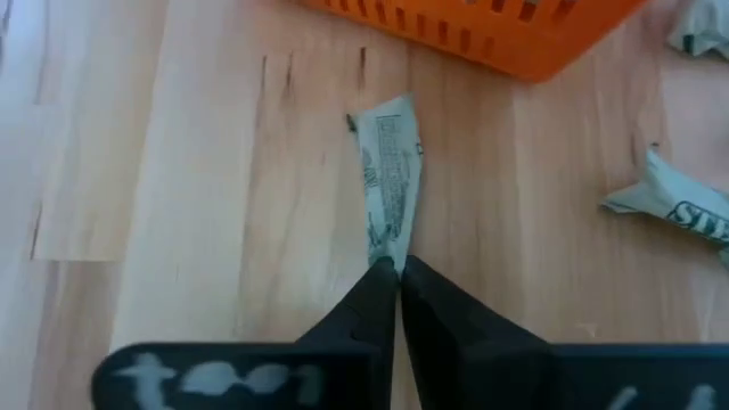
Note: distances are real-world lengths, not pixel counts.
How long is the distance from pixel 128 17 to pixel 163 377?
169 millimetres

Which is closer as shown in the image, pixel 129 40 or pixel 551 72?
pixel 551 72

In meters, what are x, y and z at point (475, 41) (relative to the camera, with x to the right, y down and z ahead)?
(0.031, -0.048, 0.105)

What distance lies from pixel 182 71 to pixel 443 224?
0.114 m

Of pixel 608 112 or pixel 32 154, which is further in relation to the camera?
pixel 32 154

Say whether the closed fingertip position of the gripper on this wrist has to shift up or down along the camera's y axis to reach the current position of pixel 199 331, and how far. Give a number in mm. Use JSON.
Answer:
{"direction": "down", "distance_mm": 21}

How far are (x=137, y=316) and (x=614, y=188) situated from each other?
0.512ft

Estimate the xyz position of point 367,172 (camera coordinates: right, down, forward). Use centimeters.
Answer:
(0.0, -1.2, 12.0)

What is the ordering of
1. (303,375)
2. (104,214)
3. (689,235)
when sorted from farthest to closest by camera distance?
1. (104,214)
2. (689,235)
3. (303,375)

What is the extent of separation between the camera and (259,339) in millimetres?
114

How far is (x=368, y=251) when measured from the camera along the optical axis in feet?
0.377

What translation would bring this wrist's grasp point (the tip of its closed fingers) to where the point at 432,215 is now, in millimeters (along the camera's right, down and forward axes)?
(10, -17, 5)

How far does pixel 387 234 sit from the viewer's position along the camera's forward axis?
114 mm

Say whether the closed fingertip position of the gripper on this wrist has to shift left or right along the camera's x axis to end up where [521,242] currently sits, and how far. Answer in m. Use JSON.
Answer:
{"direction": "right", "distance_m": 0.035}

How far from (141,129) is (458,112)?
0.380 ft

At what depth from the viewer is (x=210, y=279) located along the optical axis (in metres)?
0.121

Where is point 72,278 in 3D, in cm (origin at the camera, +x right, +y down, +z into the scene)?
(-10.4, 2.5, 12.9)

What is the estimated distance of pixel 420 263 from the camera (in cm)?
10.0

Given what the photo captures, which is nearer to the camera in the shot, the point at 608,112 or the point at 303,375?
the point at 303,375

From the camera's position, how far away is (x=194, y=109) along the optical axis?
0.136 meters

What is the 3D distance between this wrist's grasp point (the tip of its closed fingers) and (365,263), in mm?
12

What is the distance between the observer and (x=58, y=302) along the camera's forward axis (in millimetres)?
128

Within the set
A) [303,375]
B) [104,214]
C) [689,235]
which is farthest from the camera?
[104,214]

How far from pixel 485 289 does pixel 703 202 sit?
58 mm

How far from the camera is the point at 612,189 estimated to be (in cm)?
10.8

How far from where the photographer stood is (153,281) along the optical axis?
12.4 centimetres

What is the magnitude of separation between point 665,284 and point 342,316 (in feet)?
0.304
